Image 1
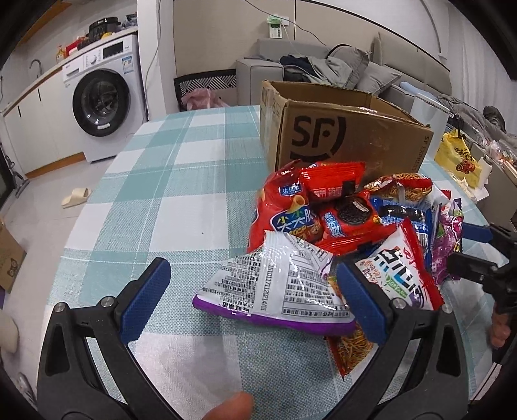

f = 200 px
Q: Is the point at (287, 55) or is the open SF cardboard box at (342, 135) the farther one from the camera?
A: the point at (287, 55)
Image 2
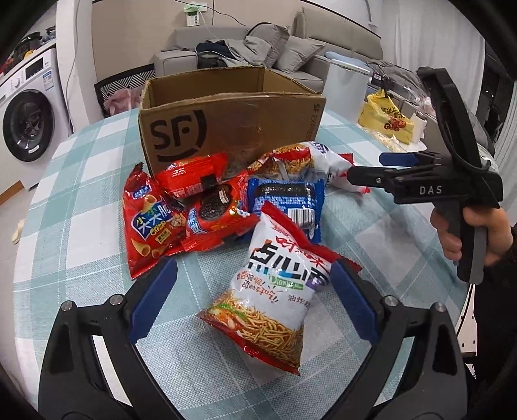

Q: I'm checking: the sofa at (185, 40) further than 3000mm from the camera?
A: no
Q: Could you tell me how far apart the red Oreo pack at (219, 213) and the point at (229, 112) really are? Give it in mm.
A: 115mm
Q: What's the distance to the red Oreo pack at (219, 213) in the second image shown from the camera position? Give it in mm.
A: 190mm
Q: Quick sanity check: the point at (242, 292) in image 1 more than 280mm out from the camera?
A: no
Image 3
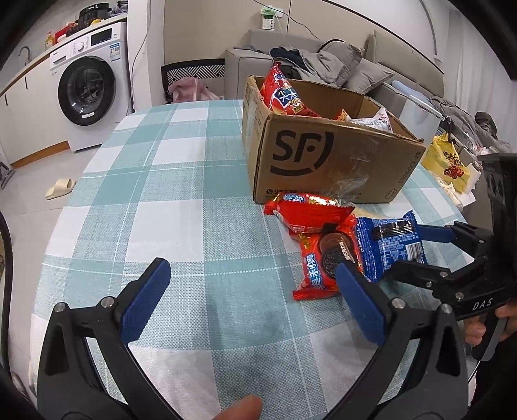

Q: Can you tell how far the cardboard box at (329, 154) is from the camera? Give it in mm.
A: 218mm
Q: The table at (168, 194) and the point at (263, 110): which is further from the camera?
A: the table at (168, 194)
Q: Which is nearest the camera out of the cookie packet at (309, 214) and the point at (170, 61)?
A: the cookie packet at (309, 214)
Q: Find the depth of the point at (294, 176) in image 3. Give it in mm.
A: 243mm
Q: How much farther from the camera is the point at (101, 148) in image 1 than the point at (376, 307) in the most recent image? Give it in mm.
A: 1398mm
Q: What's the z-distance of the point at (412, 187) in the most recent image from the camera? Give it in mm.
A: 344mm
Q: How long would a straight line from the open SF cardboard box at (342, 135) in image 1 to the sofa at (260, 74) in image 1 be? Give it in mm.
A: 1221mm
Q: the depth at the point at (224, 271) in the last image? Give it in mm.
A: 208mm
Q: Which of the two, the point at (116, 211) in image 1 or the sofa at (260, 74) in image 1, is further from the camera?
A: the sofa at (260, 74) in image 1
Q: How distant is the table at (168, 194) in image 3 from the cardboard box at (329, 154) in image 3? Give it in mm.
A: 229mm
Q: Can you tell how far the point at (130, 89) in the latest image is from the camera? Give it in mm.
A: 1193mm
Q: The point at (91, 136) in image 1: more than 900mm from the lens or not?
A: yes
